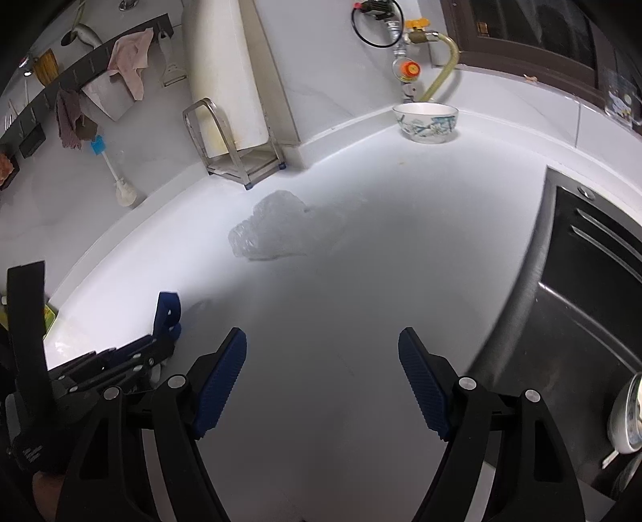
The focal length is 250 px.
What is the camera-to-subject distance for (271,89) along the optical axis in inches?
11.21

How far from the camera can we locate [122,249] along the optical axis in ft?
1.27

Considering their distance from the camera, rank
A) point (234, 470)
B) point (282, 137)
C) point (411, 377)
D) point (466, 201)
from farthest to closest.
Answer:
point (282, 137) > point (466, 201) > point (234, 470) > point (411, 377)

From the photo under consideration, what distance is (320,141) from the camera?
0.36 metres

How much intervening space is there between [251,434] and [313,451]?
0.04 meters

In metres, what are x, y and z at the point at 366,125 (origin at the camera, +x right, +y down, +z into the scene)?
(0.083, -0.281, 0.402)

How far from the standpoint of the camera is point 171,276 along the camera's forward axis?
266mm

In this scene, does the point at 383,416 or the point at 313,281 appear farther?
the point at 313,281

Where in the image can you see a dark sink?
[593,289]

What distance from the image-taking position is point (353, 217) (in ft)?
0.84

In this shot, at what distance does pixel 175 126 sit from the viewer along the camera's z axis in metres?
0.39

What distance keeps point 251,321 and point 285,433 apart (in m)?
0.10

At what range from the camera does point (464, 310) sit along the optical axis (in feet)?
0.51

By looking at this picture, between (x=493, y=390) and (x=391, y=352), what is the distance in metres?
0.07

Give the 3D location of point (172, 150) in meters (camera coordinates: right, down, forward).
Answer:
(-0.327, -0.268, 0.417)

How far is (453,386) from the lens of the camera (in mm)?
69

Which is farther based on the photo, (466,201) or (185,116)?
(185,116)

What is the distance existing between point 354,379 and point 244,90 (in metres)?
0.32
